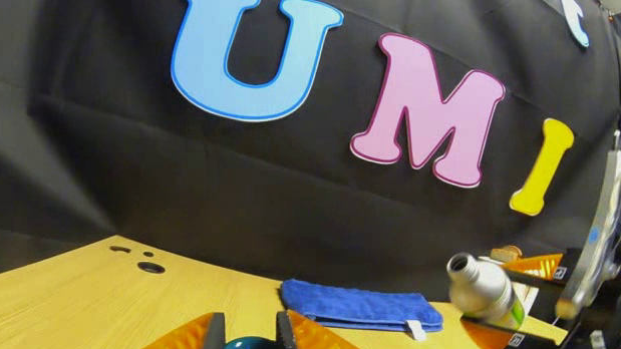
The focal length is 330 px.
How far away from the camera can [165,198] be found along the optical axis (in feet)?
2.040

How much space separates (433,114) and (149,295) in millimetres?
683

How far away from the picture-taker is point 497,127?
711 mm

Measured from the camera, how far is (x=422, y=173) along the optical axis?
690 millimetres

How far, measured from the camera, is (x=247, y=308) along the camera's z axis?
1.616 feet

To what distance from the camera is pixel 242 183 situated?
0.636 metres

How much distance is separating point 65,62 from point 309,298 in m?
0.743

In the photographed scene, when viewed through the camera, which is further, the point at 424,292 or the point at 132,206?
the point at 424,292

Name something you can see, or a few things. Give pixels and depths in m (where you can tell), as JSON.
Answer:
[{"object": "bottle", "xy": [481, 288]}, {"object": "wooden table", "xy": [31, 330], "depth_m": 0.190}, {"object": "folded blue cloth", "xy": [361, 306], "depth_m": 0.567}]

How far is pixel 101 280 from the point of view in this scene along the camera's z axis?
0.392 metres

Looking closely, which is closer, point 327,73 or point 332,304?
point 332,304

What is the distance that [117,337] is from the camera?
264mm

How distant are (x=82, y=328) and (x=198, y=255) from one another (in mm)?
417

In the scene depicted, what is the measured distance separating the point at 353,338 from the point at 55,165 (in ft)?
2.276

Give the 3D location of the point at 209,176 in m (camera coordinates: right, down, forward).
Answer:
(-0.203, 0.004, 0.623)

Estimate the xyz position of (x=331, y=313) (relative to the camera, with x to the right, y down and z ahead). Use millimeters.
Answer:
(45, 270, 508)

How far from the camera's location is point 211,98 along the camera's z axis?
0.585 m
